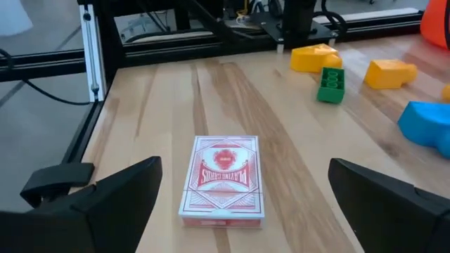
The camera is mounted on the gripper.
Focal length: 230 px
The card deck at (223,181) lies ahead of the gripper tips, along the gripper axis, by 0.075 meters.
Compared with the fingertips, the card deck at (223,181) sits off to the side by 0.011 meters left.
